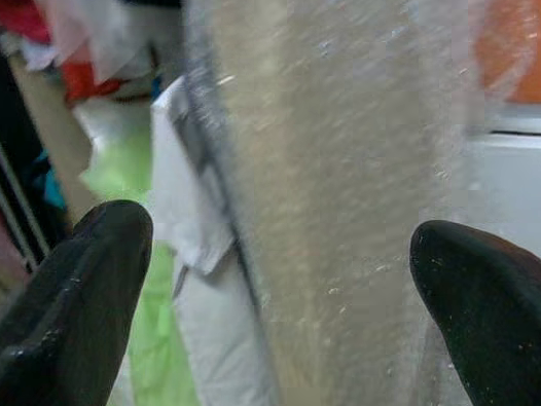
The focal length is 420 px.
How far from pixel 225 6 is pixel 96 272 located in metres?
0.15

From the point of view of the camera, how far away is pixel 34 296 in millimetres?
61

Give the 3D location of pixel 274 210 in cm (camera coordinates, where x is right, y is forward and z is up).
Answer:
(0.2, 21.5, -0.4)

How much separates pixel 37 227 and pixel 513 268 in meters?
1.04

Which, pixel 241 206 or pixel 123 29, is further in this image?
pixel 123 29

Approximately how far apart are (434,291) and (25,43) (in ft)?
2.06

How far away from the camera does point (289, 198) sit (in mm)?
211

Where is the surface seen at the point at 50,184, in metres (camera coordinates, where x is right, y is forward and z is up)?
(-0.490, 0.913, 0.041)

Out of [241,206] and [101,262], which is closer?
[101,262]

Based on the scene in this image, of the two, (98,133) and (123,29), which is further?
(98,133)

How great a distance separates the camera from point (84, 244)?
2.82 inches

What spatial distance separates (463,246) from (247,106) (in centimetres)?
13.7

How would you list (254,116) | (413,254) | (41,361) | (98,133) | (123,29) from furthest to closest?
(98,133)
(123,29)
(254,116)
(413,254)
(41,361)

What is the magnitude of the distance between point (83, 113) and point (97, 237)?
1.845 ft

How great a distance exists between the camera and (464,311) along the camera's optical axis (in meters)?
0.08

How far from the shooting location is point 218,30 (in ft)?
0.61

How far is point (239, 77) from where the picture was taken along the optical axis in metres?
0.19

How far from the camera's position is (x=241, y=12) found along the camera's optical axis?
0.598 feet

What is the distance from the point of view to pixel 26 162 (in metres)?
0.90

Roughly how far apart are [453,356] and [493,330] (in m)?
0.02

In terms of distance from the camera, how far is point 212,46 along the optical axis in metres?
0.19

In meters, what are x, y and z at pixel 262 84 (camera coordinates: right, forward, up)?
(-0.004, 0.192, 0.054)

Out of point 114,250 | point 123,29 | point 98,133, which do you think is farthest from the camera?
point 98,133
